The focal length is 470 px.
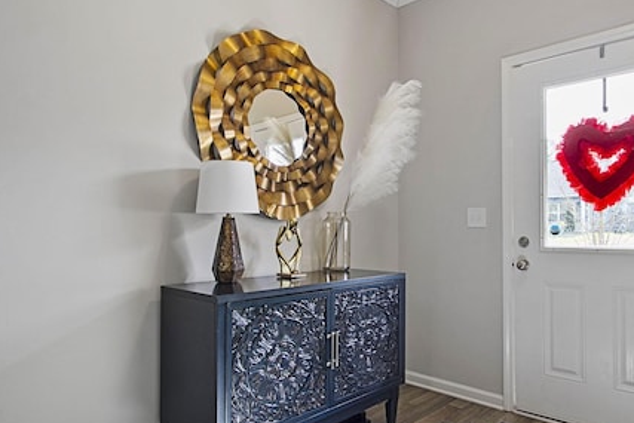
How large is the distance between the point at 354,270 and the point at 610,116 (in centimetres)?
154

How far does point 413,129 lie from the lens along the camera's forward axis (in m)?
3.05

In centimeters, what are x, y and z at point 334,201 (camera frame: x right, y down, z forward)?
(11, -6, 282)

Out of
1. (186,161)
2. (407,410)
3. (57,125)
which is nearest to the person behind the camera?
(57,125)

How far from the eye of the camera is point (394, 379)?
2.39 metres

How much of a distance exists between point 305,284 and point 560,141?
5.19ft

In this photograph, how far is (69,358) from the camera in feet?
5.85

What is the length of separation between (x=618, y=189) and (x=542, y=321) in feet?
2.63

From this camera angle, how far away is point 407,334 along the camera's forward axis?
3.17 m

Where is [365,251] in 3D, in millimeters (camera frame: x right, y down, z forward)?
(324, 266, 3017)

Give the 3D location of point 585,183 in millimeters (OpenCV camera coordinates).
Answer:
(1387, -143, 2330)

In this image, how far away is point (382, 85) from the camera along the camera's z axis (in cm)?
317

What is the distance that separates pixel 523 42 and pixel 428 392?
2.20m

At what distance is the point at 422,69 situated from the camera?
3.13m

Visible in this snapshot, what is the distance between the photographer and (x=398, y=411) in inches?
104

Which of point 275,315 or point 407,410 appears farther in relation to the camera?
point 407,410

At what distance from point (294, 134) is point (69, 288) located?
1.33 metres

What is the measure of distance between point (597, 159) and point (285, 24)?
1.77 m

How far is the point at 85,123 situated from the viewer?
1.88 meters

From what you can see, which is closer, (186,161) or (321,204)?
(186,161)

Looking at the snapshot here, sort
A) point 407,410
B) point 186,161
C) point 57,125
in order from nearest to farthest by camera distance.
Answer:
point 57,125 < point 186,161 < point 407,410

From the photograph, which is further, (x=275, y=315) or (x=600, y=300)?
(x=600, y=300)

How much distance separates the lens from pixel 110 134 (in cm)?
194
